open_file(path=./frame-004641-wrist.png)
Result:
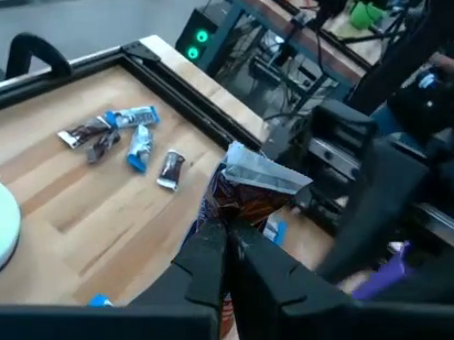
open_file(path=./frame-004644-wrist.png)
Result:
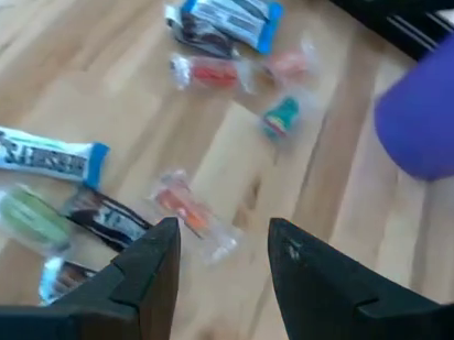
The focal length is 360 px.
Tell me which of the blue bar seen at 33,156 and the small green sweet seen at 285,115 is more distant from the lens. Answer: small green sweet
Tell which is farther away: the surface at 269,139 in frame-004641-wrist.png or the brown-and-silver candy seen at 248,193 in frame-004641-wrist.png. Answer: surface at 269,139 in frame-004641-wrist.png
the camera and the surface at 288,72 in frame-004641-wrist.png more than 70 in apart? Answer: Yep
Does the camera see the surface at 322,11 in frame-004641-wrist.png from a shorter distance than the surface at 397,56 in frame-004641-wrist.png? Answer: Nope
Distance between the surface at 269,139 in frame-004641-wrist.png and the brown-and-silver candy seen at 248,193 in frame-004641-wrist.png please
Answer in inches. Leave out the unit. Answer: 22.9
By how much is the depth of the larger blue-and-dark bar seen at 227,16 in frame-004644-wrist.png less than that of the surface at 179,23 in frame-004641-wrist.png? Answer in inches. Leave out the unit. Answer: 107.2
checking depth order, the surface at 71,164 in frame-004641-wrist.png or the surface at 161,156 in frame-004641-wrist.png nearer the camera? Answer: surface at 71,164 in frame-004641-wrist.png
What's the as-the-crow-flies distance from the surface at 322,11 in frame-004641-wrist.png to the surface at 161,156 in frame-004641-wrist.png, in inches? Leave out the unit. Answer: 51.8
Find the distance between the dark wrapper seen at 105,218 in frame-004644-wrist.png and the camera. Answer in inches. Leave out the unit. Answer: 9.3
